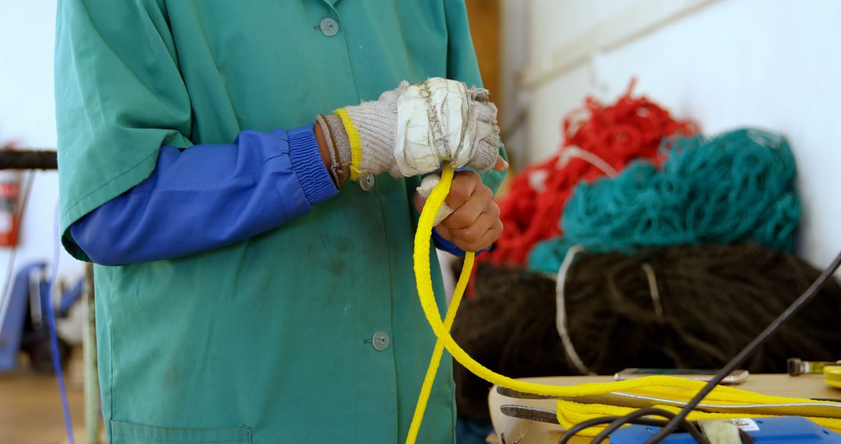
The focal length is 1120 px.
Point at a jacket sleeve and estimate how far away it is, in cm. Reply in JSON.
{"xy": [209, 199], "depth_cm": 119.8}
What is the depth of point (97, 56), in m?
1.19
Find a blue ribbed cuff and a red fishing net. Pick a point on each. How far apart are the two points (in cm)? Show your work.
Blue ribbed cuff: at (309, 165), depth ≈ 120.5 cm
Red fishing net: at (578, 163), depth ≈ 266.5 cm
Gap across the image ≈ 50.1 cm
Depth gap = 266.5 - 120.5 = 146.0 cm
Straight-line distance = sqrt(gap across the image^2 + depth gap^2) = sqrt(50.1^2 + 146.0^2) = 154.4 cm
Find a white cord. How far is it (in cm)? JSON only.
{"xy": [564, 311], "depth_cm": 201.9}
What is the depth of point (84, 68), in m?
1.20
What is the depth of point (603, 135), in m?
2.62
